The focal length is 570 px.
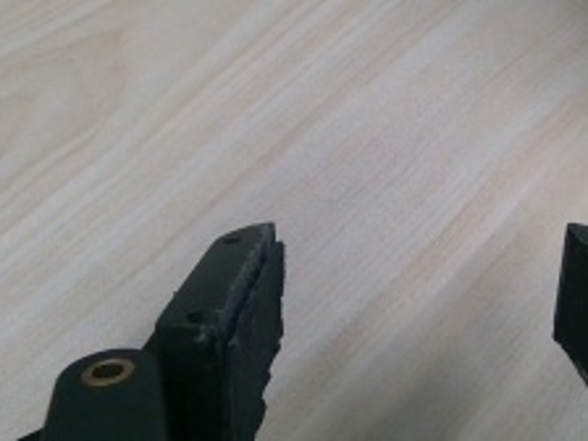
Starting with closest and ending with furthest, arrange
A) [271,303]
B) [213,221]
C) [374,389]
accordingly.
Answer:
[271,303], [374,389], [213,221]

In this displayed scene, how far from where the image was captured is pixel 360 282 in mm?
137

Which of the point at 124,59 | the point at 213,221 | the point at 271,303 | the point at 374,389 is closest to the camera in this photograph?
the point at 271,303

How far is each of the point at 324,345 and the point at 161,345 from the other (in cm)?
6.4

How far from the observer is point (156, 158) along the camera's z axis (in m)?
0.155

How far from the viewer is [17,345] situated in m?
0.137

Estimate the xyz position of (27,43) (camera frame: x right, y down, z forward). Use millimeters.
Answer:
(-75, -51, 175)

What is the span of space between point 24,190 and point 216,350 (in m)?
0.103

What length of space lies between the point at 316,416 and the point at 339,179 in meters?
0.059

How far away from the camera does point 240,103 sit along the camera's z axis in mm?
161

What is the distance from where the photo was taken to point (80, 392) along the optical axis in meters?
0.067

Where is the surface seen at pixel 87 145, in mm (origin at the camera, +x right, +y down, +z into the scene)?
(-53, -20, 159)

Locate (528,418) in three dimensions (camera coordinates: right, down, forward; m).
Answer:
(0.052, 0.044, 0.120)

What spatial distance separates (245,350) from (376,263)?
6.5 centimetres

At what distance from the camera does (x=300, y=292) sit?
5.40 inches

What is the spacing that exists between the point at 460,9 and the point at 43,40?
12.3 centimetres

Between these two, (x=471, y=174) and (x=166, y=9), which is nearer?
(x=471, y=174)

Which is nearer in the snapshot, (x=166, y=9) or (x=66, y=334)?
(x=66, y=334)

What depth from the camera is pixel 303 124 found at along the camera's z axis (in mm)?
157

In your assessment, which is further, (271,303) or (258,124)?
(258,124)

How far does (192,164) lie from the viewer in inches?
6.06

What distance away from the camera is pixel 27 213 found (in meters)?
0.151
